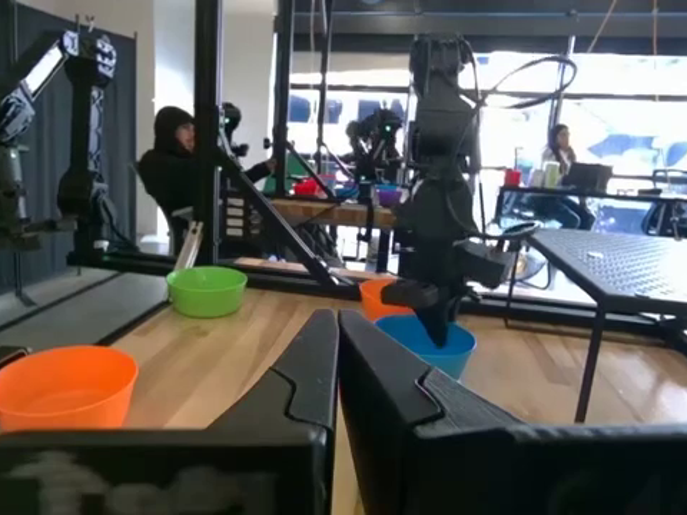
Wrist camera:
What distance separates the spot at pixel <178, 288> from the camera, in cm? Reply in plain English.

The estimated depth of the spot at pixel <178, 288> from the camera is 65.4 cm.

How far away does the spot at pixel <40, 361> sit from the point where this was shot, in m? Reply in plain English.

In camera coordinates, the spot at pixel <40, 361> has a depth of 0.405 m.

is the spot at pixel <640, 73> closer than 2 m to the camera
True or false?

false

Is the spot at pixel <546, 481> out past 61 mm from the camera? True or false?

false

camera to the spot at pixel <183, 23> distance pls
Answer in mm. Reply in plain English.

The camera sees the spot at pixel <183, 23> at a depth of 3490 mm.

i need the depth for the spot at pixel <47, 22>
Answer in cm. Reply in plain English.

The spot at pixel <47, 22> sits 265.1 cm from the camera.

